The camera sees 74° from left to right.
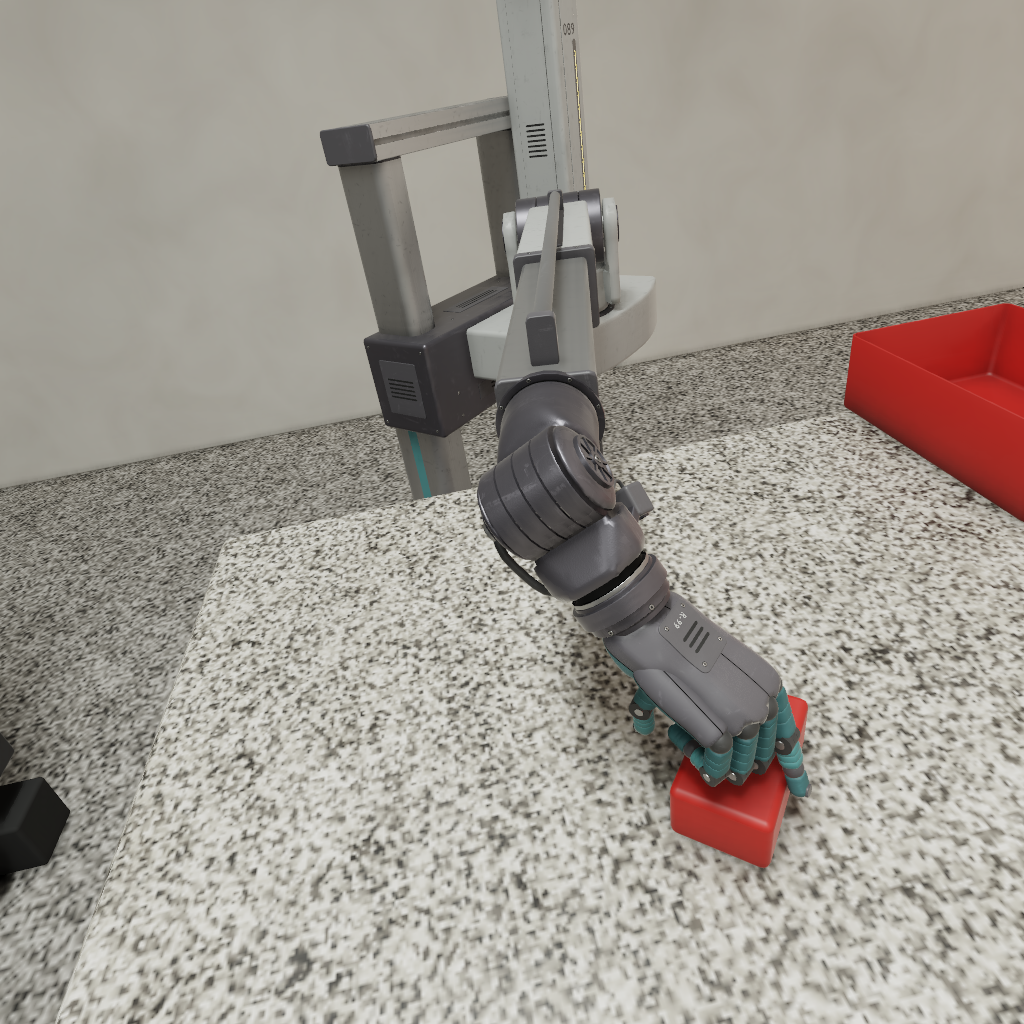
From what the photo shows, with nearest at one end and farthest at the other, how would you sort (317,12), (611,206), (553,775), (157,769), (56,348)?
(553,775), (157,769), (611,206), (317,12), (56,348)

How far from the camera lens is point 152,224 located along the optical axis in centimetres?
282.0

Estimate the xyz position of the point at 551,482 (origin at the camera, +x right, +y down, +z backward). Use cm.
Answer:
(2.3, -1.7, -39.3)

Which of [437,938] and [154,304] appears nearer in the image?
[437,938]

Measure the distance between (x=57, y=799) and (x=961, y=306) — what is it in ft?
14.197

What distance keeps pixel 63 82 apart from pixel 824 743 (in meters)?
3.306

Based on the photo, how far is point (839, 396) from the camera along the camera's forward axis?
2.889 metres

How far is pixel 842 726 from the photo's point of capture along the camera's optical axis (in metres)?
0.547

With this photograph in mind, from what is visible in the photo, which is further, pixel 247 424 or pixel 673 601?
pixel 247 424

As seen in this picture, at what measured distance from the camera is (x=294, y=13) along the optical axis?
2.544 metres

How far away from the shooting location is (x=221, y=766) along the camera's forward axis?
60.0 cm

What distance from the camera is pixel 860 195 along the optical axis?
3251 millimetres

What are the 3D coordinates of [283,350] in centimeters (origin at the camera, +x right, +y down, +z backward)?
(-107.2, -75.7, -317.3)

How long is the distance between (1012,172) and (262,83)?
3.494 metres

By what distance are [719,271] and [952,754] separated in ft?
10.508

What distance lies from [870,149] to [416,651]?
3537mm

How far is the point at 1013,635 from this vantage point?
600 millimetres

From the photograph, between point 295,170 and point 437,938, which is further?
point 295,170

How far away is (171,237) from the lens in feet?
9.371

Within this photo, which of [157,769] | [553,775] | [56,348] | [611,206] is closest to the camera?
[553,775]

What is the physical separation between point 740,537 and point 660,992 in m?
0.480

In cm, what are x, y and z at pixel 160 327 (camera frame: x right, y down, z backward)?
(-157.5, -82.7, -303.1)

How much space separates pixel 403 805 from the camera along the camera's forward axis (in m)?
0.541
